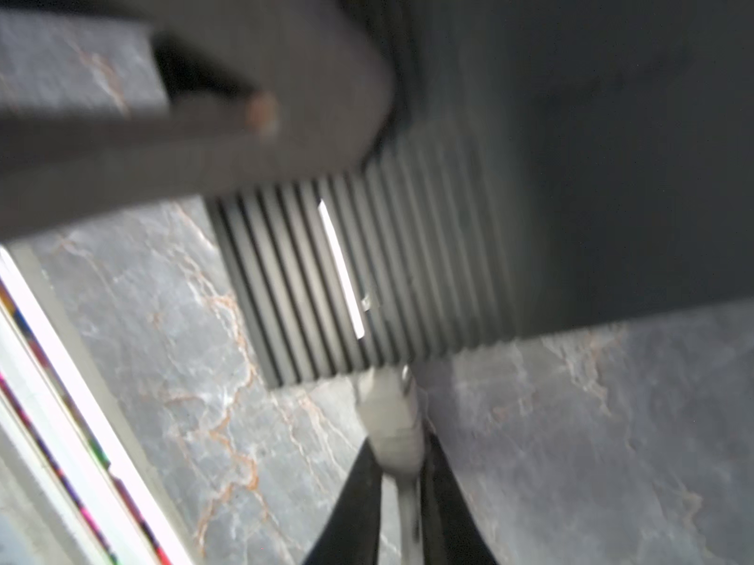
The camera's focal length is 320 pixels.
Tell me how to nudge the arm so it's aiming right at the grey plug located at 391,425.
a) 0.1 cm to the left / 2.2 cm down b) 0.1 cm to the left / 2.2 cm up
Answer: b
